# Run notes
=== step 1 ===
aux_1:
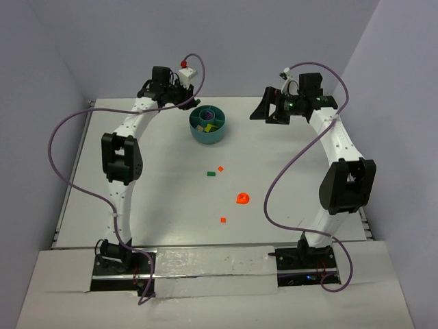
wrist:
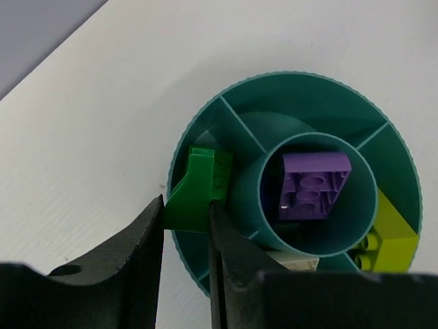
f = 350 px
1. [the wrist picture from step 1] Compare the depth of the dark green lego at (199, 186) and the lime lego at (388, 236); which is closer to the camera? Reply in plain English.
For the dark green lego at (199, 186) versus the lime lego at (388, 236), closer to the camera is the dark green lego.
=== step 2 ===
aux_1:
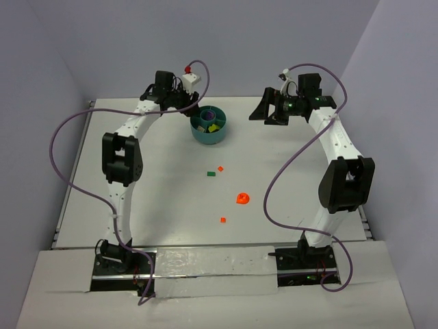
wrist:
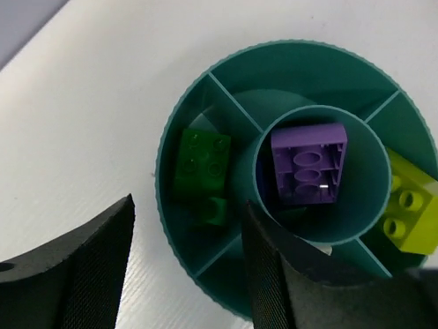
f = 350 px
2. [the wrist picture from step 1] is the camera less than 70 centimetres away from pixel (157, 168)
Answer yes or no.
Yes
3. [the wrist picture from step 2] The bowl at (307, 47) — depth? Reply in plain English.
The image puts the bowl at (307, 47) at a depth of 18.4 centimetres.
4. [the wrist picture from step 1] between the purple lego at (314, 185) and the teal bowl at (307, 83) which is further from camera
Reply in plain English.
Of the purple lego at (314, 185) and the teal bowl at (307, 83), the one sitting further away is the teal bowl.
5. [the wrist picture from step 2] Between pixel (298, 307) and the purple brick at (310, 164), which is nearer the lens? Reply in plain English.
Between the purple brick at (310, 164) and pixel (298, 307), the one that comes first in depth is pixel (298, 307).
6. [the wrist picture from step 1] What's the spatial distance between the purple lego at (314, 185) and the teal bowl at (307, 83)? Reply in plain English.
distance from the purple lego at (314, 185) to the teal bowl at (307, 83) is roughly 7.0 centimetres
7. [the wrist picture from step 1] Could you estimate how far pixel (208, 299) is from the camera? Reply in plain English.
Seen from the camera, pixel (208, 299) lies at a depth of 26.8 centimetres.
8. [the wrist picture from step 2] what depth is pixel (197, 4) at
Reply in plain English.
Looking through the camera, pixel (197, 4) is about 27.8 centimetres away.
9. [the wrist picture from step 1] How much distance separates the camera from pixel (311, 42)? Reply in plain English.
Pixel (311, 42) sits 31.5 centimetres from the camera.
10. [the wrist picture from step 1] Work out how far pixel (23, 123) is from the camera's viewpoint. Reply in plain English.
Pixel (23, 123) lies at roughly 26.7 centimetres from the camera.
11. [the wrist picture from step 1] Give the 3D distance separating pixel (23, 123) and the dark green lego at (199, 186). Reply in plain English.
The actual distance between pixel (23, 123) and the dark green lego at (199, 186) is close to 19.9 centimetres.
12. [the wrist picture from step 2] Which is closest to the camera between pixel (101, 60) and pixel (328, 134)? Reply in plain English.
In the comparison between pixel (101, 60) and pixel (328, 134), the closer to the camera is pixel (328, 134).
